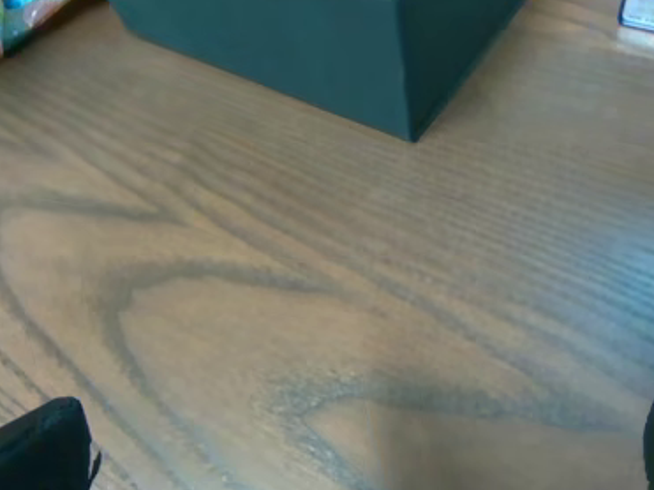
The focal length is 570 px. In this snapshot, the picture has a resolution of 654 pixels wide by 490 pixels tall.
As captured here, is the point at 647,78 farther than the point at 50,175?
No

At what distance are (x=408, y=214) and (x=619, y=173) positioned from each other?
9.2 cm

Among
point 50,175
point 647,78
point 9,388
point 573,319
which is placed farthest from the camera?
point 50,175

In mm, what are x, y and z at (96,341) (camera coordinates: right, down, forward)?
(-94, 39, 241)

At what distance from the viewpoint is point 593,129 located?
0.25 m

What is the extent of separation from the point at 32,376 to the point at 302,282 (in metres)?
0.12

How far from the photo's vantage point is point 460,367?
205 millimetres

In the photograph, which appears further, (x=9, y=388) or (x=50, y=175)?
(x=50, y=175)

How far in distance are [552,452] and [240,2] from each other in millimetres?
224

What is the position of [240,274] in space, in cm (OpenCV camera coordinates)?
(-3.6, 1.2, 24.5)

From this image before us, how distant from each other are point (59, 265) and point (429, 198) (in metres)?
0.17

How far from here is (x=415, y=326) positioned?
0.710 ft

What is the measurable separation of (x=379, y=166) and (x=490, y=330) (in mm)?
93

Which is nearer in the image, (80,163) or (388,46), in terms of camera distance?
(388,46)

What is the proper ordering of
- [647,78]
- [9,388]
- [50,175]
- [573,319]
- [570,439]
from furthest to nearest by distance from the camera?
[50,175] → [647,78] → [9,388] → [573,319] → [570,439]

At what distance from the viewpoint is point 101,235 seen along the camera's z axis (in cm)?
27.2

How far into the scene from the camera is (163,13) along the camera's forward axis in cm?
31.0

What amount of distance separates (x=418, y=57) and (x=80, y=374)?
0.19 metres

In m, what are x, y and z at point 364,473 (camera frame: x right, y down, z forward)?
(0.013, 0.076, 0.192)

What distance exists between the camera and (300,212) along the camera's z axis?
10.10 inches

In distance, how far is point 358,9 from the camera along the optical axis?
0.21m

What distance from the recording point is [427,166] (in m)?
0.26

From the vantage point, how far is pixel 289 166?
0.894ft
